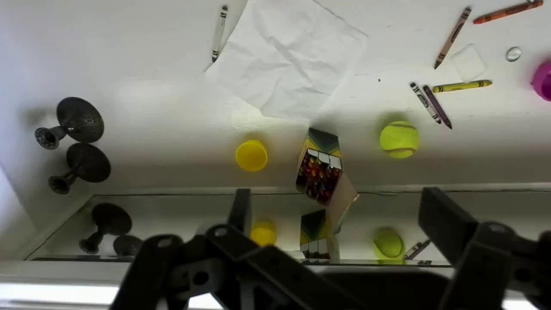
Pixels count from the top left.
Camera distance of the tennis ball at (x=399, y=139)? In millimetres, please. 510 millimetres
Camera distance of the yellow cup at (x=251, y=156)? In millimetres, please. 594 millimetres
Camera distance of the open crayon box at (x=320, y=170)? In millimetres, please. 497 millimetres
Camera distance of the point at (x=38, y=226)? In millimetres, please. 651 millimetres
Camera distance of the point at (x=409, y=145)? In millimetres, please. 509 millimetres
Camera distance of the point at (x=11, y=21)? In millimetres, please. 552 millimetres
